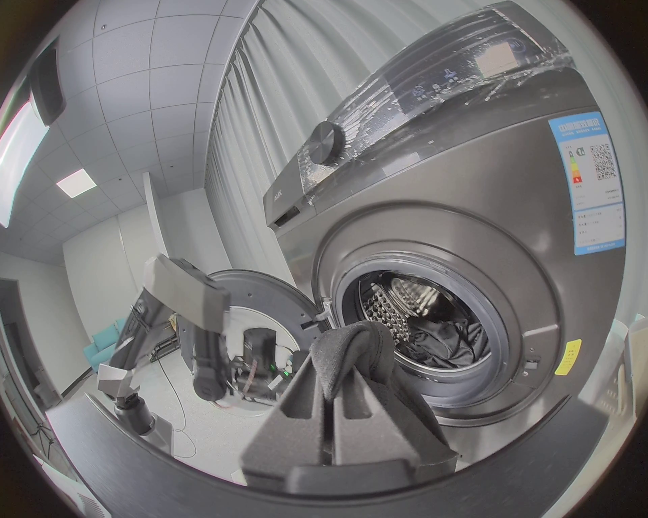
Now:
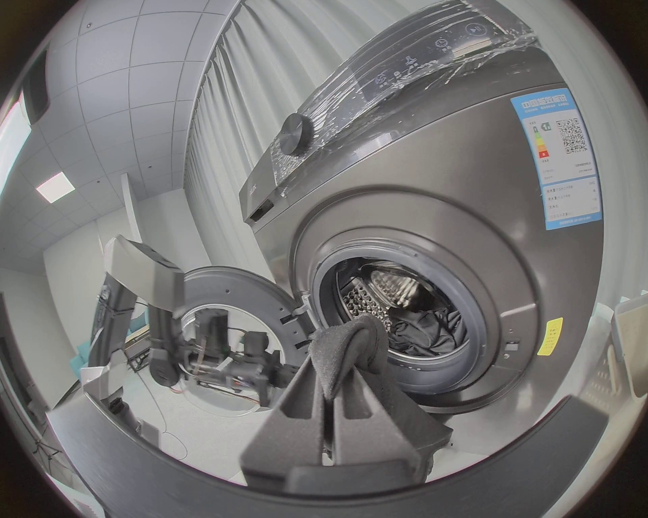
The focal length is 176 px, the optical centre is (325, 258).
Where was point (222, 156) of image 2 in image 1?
[244, 158]
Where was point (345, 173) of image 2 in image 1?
[377, 185]
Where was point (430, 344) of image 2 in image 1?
[449, 356]
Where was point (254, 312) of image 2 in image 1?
[275, 317]
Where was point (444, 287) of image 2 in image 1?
[472, 305]
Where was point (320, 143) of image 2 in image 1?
[353, 154]
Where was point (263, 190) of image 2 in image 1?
[289, 197]
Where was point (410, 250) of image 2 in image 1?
[440, 266]
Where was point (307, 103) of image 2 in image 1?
[338, 111]
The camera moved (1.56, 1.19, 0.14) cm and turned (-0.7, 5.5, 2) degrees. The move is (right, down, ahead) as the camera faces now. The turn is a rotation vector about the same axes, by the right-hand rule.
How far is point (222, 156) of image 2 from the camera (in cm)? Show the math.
Match in image 1: (244, 158)
Lens distortion: too large to triangulate
Depth by eye ≈ 145.0 cm
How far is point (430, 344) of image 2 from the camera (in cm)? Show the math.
Match in image 1: (449, 356)
Lens distortion: too large to triangulate
Depth by eye ≈ 34.9 cm
